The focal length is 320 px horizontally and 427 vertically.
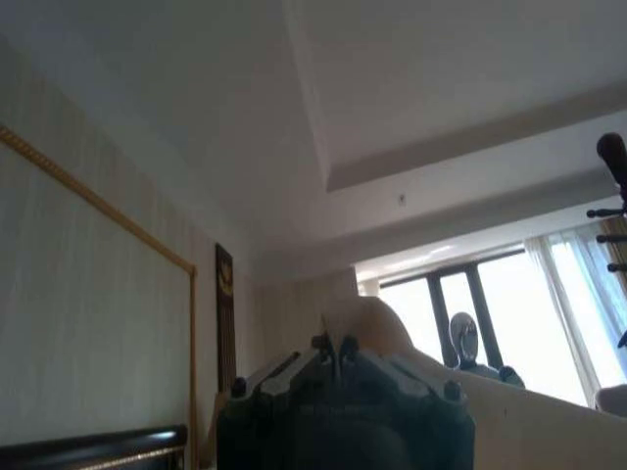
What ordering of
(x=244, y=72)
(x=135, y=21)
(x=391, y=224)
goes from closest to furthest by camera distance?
(x=135, y=21)
(x=244, y=72)
(x=391, y=224)

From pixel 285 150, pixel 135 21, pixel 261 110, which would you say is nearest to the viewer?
pixel 135 21

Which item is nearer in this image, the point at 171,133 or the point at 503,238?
the point at 171,133

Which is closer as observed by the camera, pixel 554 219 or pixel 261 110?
pixel 261 110

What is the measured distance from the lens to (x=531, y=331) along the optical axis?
434.7 cm

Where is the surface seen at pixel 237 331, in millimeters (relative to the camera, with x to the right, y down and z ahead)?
(-747, 648, 2941)

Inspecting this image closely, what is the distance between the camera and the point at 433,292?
4.728 metres

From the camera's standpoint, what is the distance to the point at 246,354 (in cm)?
308.1

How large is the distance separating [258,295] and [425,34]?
2626mm

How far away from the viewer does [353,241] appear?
12.308 ft

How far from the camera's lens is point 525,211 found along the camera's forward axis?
3.547 metres

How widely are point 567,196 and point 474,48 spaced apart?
2323 mm

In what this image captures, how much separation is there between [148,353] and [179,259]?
1.822 ft

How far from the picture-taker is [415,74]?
2.174 metres

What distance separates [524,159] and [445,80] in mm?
1323

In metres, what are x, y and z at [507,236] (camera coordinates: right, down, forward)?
(2.334, -0.013, 3.913)

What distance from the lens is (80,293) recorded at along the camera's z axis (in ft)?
4.393

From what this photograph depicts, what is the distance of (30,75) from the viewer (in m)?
1.280

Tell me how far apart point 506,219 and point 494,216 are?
12.4 centimetres

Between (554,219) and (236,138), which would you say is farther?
(554,219)

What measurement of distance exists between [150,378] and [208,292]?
2.760 feet

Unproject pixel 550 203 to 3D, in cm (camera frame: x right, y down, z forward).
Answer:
(257.6, -28.9, 352.7)

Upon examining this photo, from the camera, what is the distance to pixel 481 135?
9.036 feet
